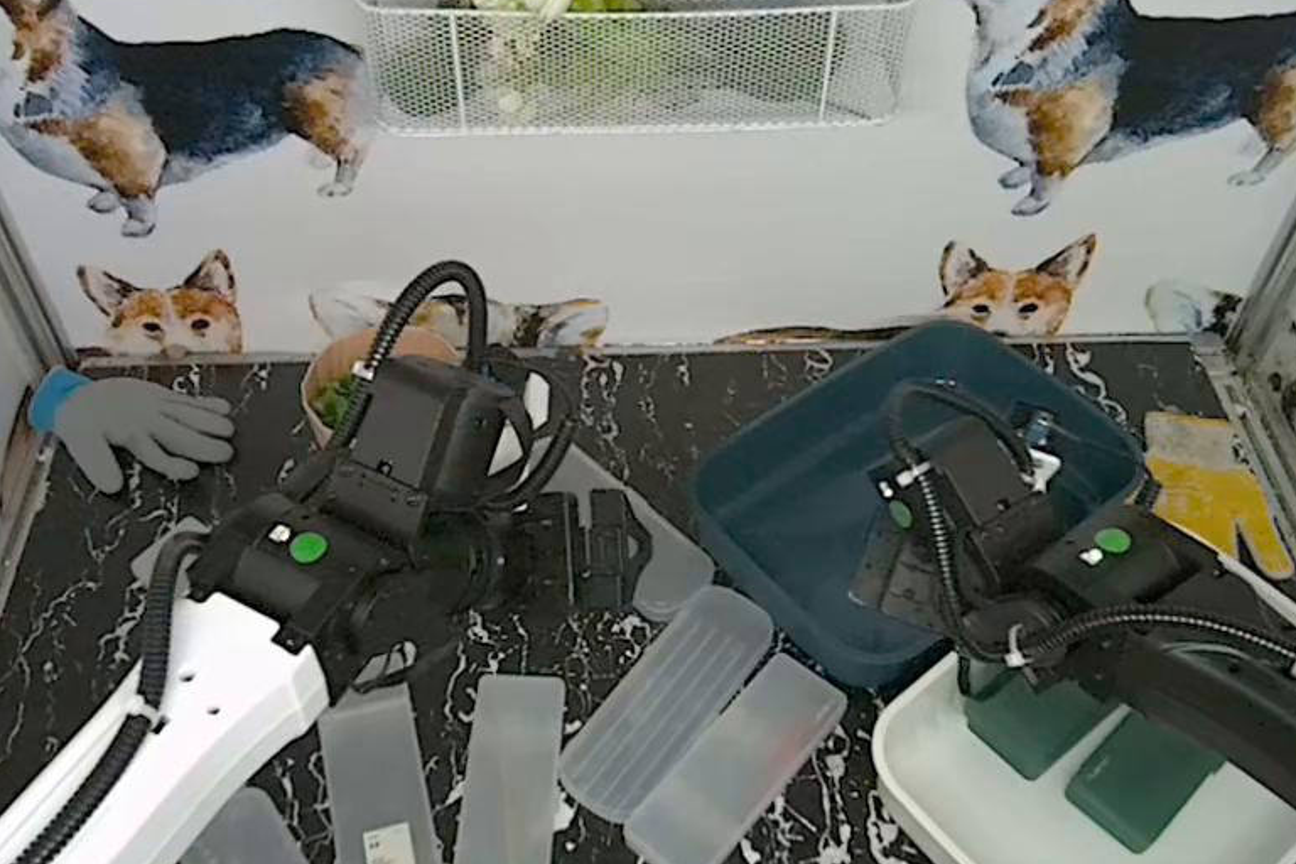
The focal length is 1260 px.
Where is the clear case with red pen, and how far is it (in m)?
(782, 711), 0.971 m
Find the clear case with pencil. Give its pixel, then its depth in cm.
(507, 817), 92.7 cm
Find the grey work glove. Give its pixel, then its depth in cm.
(108, 421), 118.6 cm
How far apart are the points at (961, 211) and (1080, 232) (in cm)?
11.9
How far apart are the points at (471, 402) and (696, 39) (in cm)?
41.1
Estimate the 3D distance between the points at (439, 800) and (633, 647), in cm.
19.9
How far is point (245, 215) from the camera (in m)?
1.149
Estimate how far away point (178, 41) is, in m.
1.029
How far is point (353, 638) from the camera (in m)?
0.527
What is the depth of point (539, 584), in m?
0.677
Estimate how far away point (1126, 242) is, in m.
1.199
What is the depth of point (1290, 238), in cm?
116.7
